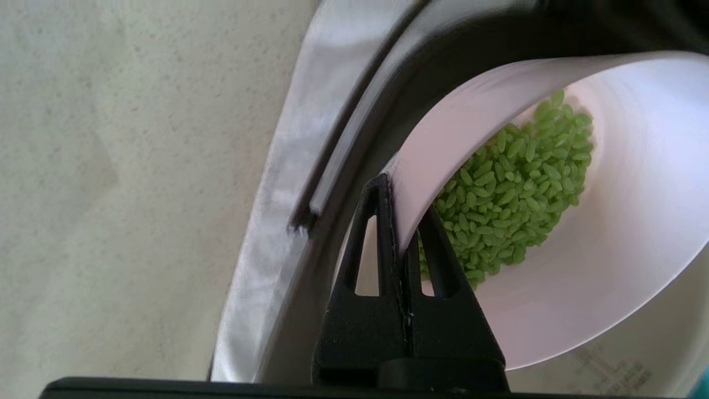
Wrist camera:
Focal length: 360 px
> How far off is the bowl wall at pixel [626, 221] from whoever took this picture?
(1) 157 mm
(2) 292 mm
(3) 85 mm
1
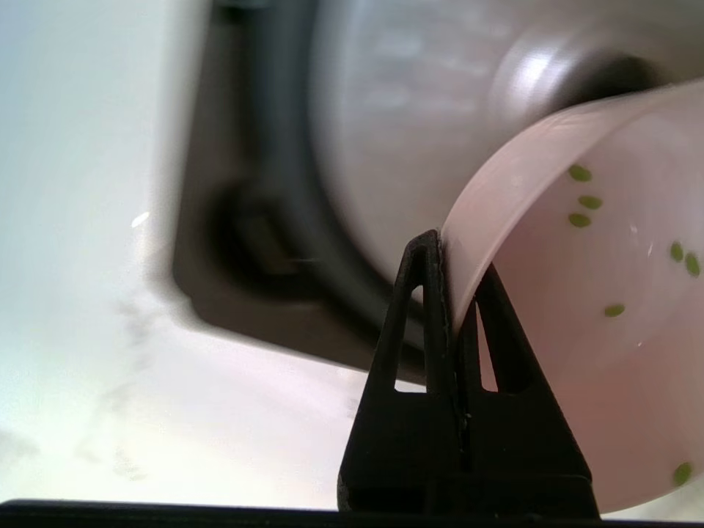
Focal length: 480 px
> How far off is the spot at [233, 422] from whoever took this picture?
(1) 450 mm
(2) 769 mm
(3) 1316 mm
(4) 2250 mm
1
